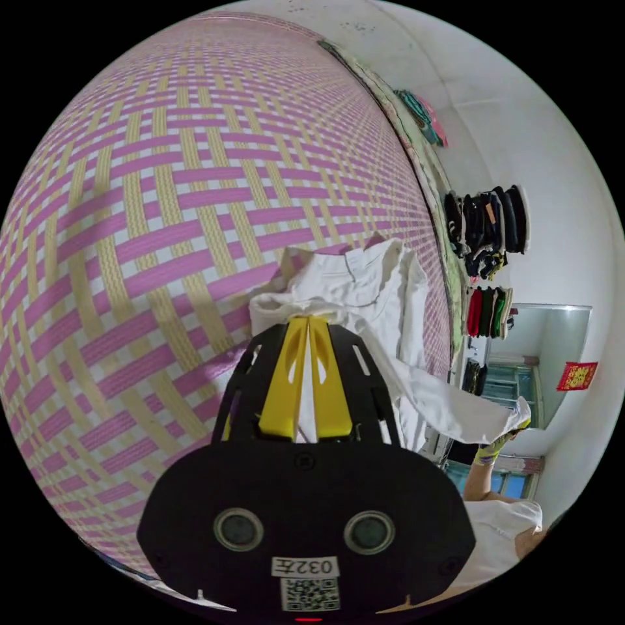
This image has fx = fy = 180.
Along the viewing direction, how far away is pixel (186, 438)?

Around 9.4 cm

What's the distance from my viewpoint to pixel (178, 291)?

Around 9.7 cm

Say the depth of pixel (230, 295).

Around 12.0 cm

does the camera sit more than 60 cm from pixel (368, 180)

No

